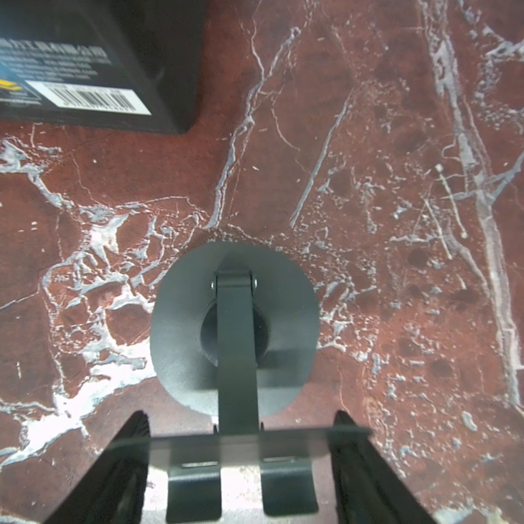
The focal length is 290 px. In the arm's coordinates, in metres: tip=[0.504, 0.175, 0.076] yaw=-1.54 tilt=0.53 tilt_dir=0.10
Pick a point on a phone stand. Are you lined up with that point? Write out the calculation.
Phone stand: pixel (188, 344)
Where the gripper would land: (240, 407)
Gap right in the image ~ -0.027 m
Gap up in the image ~ 0.014 m
Image right, in the arm's axes = (cos(yaw), sin(yaw)) = (cos(-1.54), sin(-1.54)) = (0.031, -1.000)
Image up, in the arm's axes = (-sin(yaw), cos(yaw)) = (1.000, 0.031)
Move = gap right * image right + gap up * image up = -0.027 * (0.031, -1.000) + 0.014 * (1.000, 0.031) = (0.013, 0.027) m
New position = tip + move = (0.504, 0.175) + (0.013, 0.027) = (0.517, 0.202) m
Distance to move = sqrt(0.013**2 + 0.027**2) = 0.030 m
Lined up (within 0.02 m)? 0.030 >= 0.02, so no
